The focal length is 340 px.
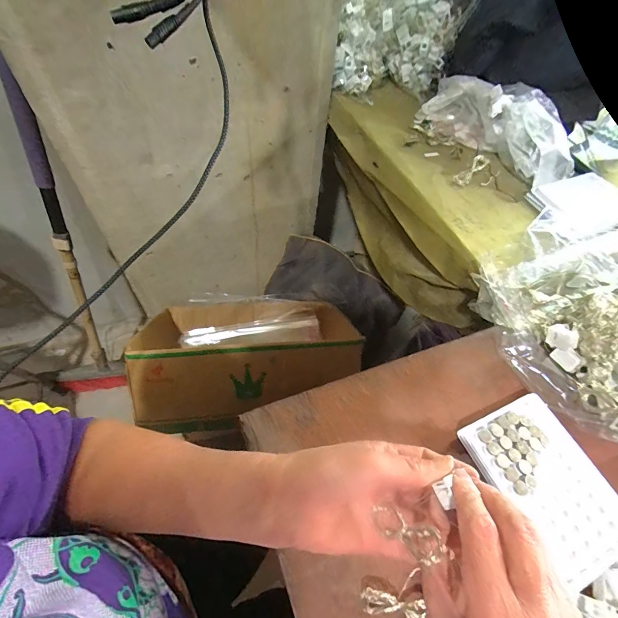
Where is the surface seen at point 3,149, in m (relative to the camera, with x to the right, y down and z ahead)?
(-0.640, -0.333, 0.710)

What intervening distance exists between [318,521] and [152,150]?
0.608 metres

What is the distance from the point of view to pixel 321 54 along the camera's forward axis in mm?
571

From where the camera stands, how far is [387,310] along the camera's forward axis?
882 mm

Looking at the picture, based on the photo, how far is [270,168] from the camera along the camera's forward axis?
0.690m

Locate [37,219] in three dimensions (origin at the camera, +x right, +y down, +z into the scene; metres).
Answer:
(-0.671, -0.222, 0.838)

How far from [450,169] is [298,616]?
55.8 cm

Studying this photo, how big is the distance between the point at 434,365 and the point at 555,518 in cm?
15.7

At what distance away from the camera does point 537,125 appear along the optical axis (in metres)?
0.476

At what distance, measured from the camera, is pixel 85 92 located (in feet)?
1.638

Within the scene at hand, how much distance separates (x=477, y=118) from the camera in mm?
546

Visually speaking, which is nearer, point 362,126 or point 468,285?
point 468,285

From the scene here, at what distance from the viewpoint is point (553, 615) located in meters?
0.159

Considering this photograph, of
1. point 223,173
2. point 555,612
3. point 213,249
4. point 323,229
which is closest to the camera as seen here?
point 555,612

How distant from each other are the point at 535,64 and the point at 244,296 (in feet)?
2.466

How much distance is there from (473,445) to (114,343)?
117.2 centimetres

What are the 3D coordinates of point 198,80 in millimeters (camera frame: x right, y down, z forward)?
(-174, -358, 532)

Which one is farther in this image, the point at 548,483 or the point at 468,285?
the point at 468,285

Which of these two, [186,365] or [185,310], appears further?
[185,310]

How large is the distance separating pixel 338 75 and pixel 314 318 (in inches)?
20.79

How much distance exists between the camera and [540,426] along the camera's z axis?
32.1 centimetres

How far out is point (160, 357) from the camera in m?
0.590

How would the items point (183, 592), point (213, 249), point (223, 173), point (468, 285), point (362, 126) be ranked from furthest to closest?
point (213, 249) → point (223, 173) → point (362, 126) → point (468, 285) → point (183, 592)
